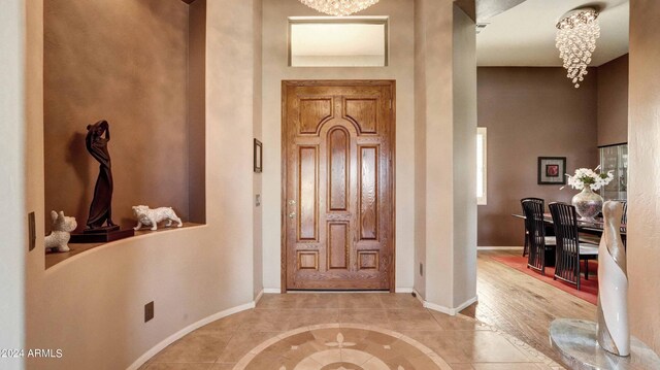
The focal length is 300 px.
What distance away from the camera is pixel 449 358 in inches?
85.9

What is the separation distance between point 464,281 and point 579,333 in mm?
1603

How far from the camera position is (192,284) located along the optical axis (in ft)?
8.43

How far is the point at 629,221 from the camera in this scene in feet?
6.86

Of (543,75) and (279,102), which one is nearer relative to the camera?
(279,102)

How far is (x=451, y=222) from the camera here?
9.48 feet

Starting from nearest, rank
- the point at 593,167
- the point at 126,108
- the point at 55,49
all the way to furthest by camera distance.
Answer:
1. the point at 55,49
2. the point at 126,108
3. the point at 593,167

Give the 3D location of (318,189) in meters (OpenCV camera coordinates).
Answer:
(-0.14, 0.05, 3.51)

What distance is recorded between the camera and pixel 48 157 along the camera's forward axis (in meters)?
1.81

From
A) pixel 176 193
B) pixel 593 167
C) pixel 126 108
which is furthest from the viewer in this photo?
pixel 593 167

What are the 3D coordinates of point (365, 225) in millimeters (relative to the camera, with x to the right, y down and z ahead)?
(422, 477, 3510)

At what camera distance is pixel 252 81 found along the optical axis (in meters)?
3.02

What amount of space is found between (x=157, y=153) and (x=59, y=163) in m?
0.78

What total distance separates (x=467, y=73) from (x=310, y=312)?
293cm

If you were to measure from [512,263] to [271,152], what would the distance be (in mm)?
4149

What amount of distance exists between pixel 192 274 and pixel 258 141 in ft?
4.82

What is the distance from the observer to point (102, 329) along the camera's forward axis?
68.2 inches

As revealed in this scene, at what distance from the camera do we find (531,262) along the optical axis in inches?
175

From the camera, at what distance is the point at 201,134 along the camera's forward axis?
281 cm

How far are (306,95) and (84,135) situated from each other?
7.08ft

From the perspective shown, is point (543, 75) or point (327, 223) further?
point (543, 75)

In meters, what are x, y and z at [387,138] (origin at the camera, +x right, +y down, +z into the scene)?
(0.67, -0.55, 3.48)
